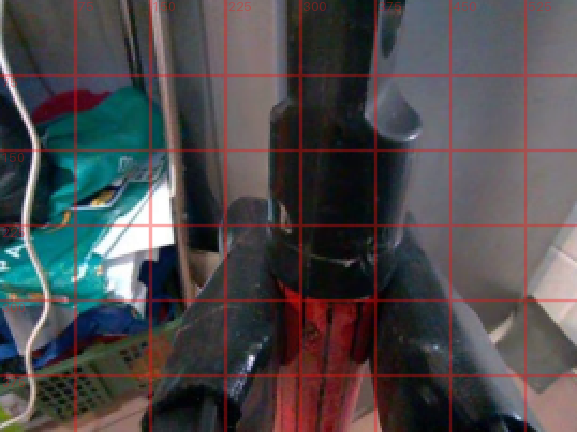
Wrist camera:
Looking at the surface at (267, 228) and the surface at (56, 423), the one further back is the surface at (56, 423).
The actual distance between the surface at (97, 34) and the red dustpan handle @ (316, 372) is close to 82.1 centimetres.
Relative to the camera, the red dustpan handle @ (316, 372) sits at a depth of 7.7 centimetres.
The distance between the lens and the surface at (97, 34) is 71.2 centimetres.
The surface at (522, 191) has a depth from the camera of 53.6 centimetres.
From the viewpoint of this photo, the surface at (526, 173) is 51.2 centimetres away.
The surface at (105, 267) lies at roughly 47.9 centimetres from the camera.
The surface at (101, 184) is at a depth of 55.5 centimetres.
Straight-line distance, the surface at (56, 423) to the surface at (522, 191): 93.2 centimetres.
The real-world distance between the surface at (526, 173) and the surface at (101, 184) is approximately 59.7 centimetres.
